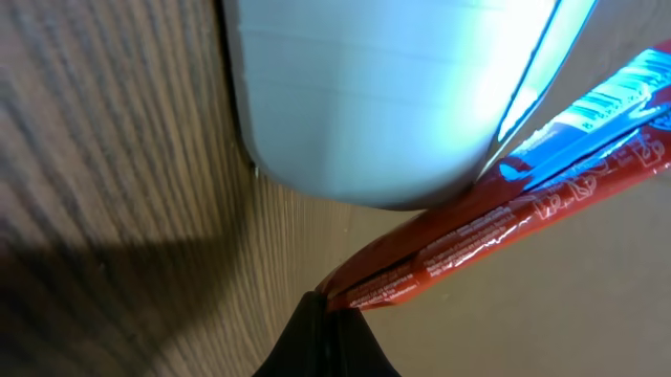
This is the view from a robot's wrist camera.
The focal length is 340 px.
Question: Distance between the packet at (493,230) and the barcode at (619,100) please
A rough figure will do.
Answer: roughly 2 in

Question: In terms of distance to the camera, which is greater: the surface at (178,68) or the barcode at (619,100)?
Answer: the barcode at (619,100)

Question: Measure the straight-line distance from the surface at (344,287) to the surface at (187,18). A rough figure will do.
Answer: roughly 3 in

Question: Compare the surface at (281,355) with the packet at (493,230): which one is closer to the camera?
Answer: the surface at (281,355)

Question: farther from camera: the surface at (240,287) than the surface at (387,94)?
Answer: yes

